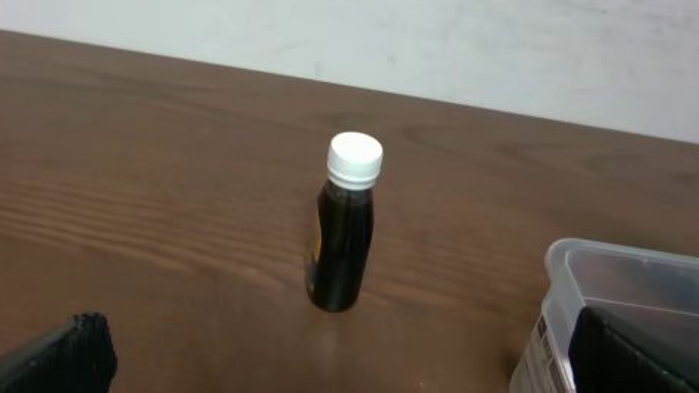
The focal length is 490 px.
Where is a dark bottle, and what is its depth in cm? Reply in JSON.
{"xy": [354, 155], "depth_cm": 26.0}
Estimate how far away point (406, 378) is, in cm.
27.5
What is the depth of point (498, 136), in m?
0.555
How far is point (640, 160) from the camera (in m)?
0.555
